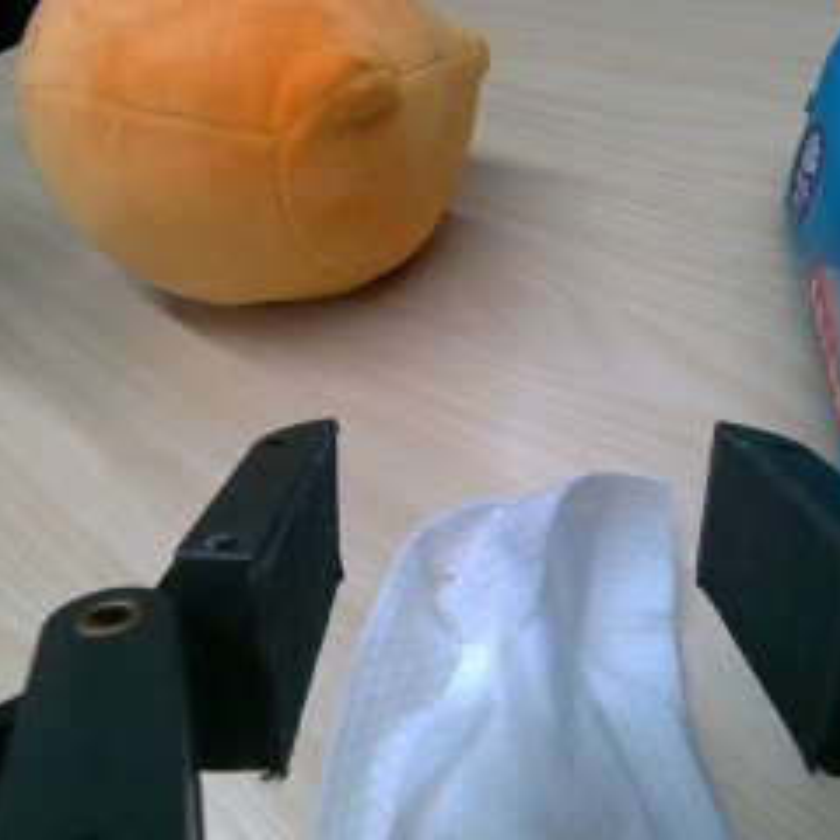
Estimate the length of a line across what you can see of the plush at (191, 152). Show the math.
True size ≈ 12.9 cm
Edge pixels: (29, 152), (463, 152)
Size in pixels = 463 − 29 = 434 px
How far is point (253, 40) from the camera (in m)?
0.193
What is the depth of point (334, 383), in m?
0.237
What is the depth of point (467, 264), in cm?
26.7
